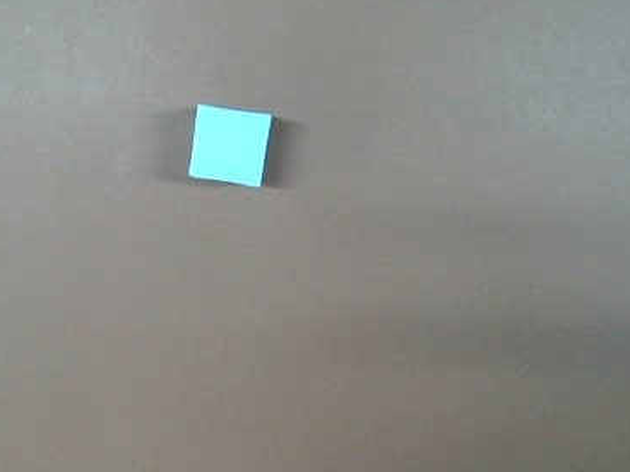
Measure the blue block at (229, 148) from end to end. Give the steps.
Actual size ~ 5.7 cm
Edge pixels: (225, 181), (235, 109)
Apparent size = sqrt((235 - 225)**2 + (181 - 109)**2) = 73 px
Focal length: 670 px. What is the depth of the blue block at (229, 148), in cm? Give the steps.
Depth = focal length * actual size / apparent size = 670 * 5.7 / 73 = 52.3 cm
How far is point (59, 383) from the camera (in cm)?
65.6
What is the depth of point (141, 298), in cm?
63.2
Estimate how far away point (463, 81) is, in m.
0.57
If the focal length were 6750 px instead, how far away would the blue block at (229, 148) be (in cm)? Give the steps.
Depth = focal length * actual size / apparent size = 6750 * 5.7 / 73 = 527.1 cm
